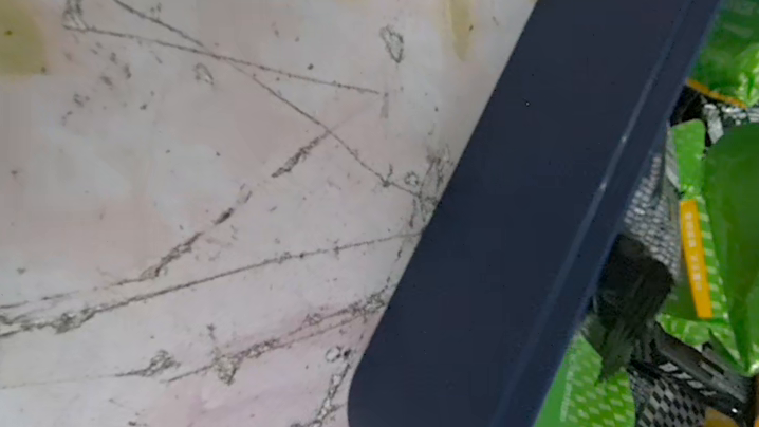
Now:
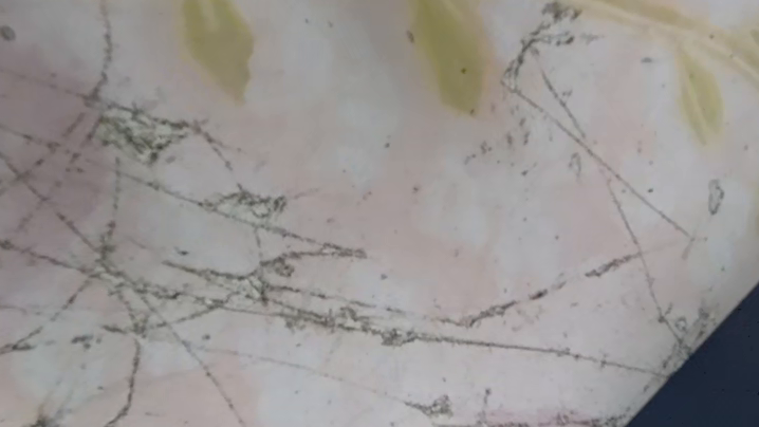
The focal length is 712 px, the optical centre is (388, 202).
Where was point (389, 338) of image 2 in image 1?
[62, 325]
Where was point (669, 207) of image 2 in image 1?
[342, 74]
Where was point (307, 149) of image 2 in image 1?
out of view
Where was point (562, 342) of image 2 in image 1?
[278, 250]
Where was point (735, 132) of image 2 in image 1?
out of view
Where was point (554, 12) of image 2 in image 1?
out of view
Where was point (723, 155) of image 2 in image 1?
[383, 0]
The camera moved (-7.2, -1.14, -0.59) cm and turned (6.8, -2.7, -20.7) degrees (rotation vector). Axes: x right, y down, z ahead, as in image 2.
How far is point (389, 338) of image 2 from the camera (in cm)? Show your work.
Same point in image 1: (62, 325)
Lens distortion: small, but non-square pixels can throw off triangulation
Depth by eye ≈ 16.2 cm
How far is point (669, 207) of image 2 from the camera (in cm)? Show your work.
Same point in image 1: (342, 74)
Lens distortion: small
Corrected for the turn = (342, 74) rotated by (-6.8, 2.7, 20.7) degrees = (408, 156)
Shift in x = 408 − 669 = -261 px
Pixels from centre = 408 − 388 = 20 px
Depth = (focal length × move right − pixels from centre × move ahead) ÷ shift = (712 × (-7.2) − 20 × (-0.59)) ÷ (-261) = (-5126.4 − (-11.8)) ÷ (-261) = -5114.6 ÷ (-261) = 19.6 cm
